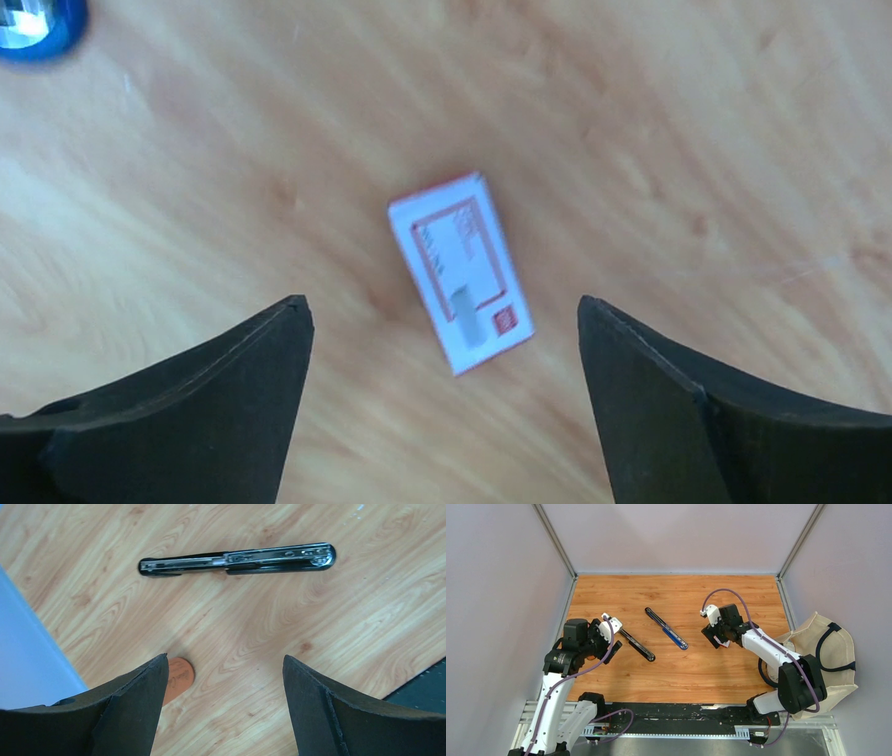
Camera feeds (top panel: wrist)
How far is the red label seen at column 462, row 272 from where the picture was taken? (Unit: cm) Roughly 20.9 centimeters.
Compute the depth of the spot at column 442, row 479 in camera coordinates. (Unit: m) Roughly 0.251 meters.
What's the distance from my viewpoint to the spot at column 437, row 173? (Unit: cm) Roughly 21.0 centimeters.
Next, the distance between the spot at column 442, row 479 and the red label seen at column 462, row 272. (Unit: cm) Roughly 10.9 centimeters.
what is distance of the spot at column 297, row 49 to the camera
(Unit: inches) Roughly 7.3 inches.
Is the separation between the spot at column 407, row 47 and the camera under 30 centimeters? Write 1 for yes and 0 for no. 1
